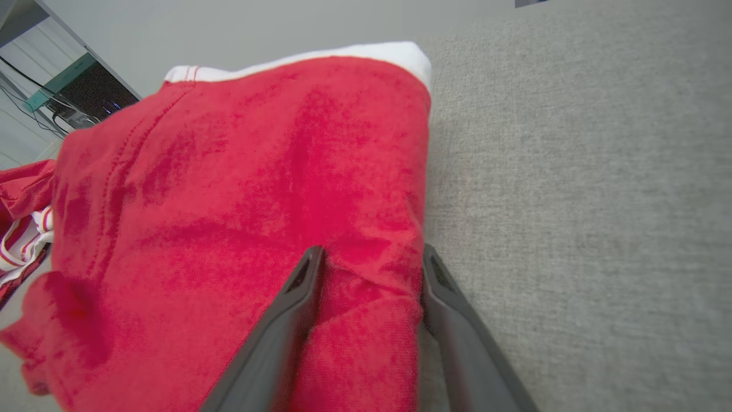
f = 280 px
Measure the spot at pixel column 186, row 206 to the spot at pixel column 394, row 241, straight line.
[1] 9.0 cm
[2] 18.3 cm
1
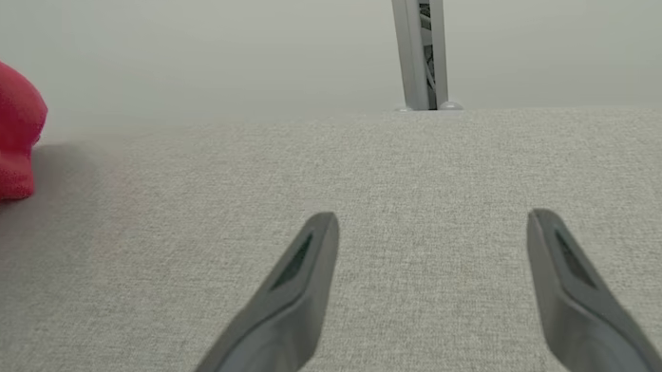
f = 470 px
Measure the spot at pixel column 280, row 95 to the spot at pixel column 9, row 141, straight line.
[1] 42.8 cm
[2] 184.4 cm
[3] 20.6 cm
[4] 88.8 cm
1
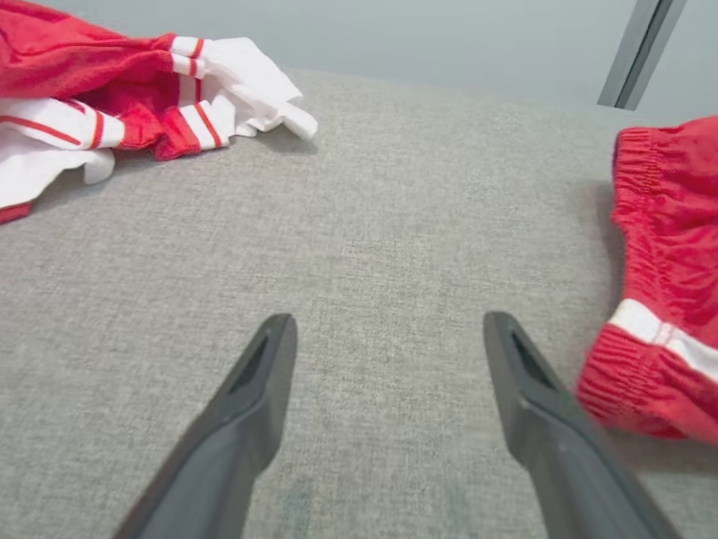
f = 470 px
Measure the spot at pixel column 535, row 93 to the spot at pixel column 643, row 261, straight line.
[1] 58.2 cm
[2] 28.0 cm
1
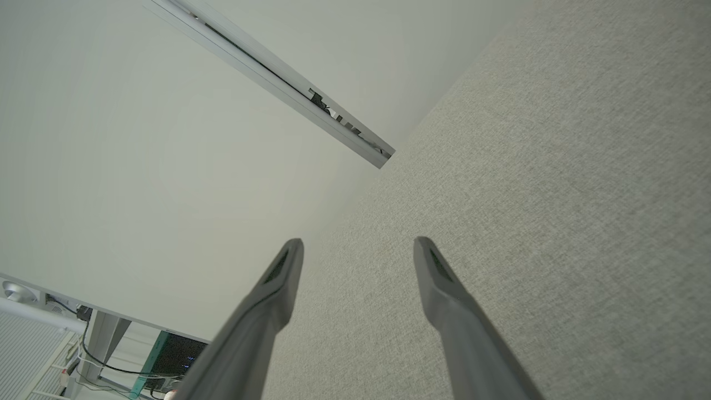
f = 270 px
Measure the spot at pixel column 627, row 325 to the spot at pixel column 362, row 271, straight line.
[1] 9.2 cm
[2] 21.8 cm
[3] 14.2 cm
2
